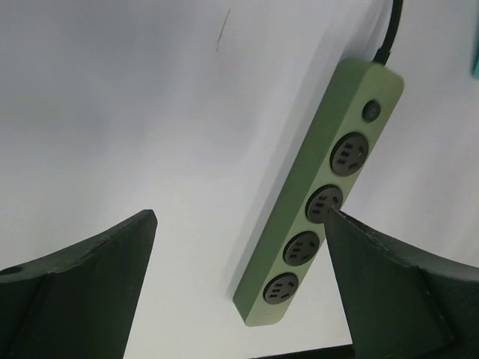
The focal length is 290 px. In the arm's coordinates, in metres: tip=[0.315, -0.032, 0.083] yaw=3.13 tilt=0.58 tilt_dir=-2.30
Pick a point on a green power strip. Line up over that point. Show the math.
Green power strip: pixel (363, 93)
Where the gripper would land: (201, 163)
Offset right in the picture: about 0.111 m
Offset up in the picture: about 0.042 m
Picture right, in the arm's axes = (cos(yaw), sin(yaw)) = (cos(3.13), sin(3.13)) = (-1.000, 0.012)
Picture up, in the arm's axes = (-sin(yaw), cos(yaw)) = (-0.012, -1.000)
Move = offset right * picture right + offset up * picture up = 0.111 * (-1.000, 0.012) + 0.042 * (-0.012, -1.000) = (-0.112, -0.041) m
Goal = tip + move = (0.315, -0.032) + (-0.112, -0.041) = (0.203, -0.073) m
Length of the move = sqrt((-0.112)^2 + (-0.041)^2) = 0.119 m
Lined up to begin with (within 0.02 m)? 0.119 >= 0.02, so no
